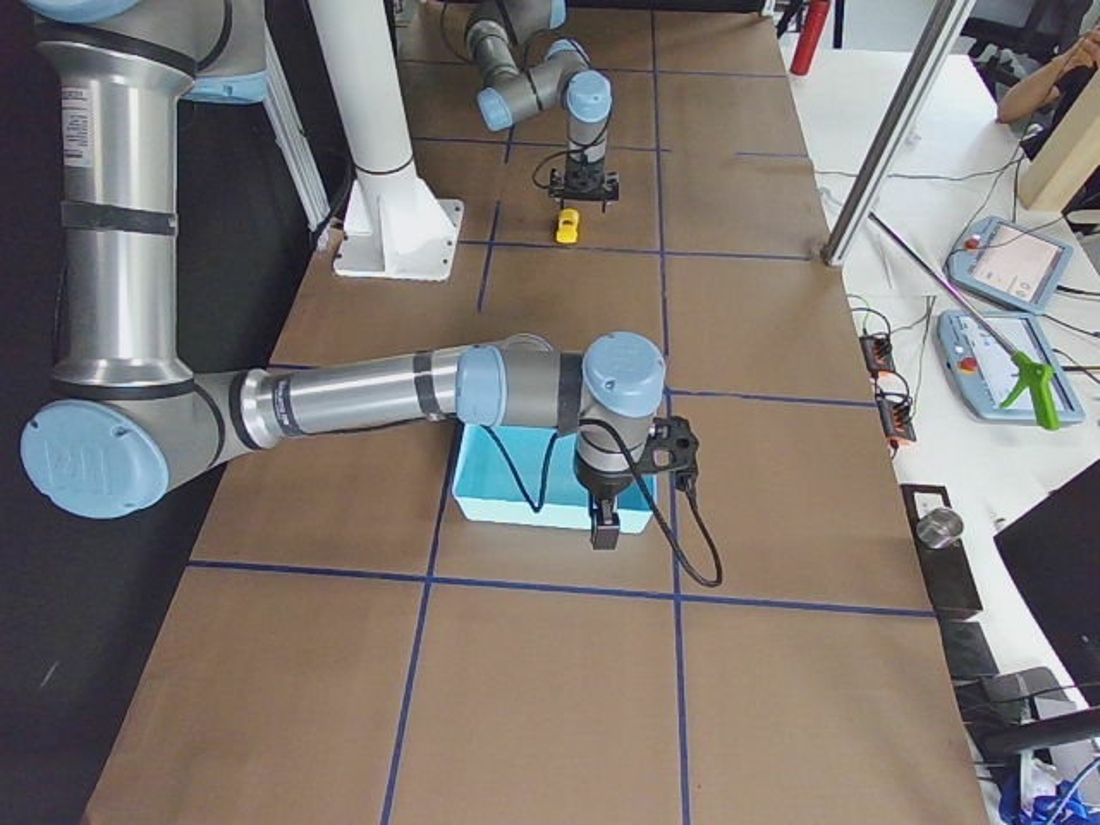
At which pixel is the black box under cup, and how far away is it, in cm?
(949, 580), 106.2 cm
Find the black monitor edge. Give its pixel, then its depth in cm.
(1051, 552), 90.2 cm
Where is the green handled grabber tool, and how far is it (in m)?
(1037, 375), 1.239 m
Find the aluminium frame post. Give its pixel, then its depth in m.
(894, 136), 1.174 m
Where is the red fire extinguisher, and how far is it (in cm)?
(813, 24), 199.5 cm
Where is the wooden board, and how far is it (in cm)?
(1068, 155), 159.7 cm
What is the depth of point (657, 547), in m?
1.058
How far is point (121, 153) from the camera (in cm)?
54.4
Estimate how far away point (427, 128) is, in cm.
175.5
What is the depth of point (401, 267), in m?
1.413
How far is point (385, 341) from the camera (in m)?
1.315
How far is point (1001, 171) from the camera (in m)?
1.792
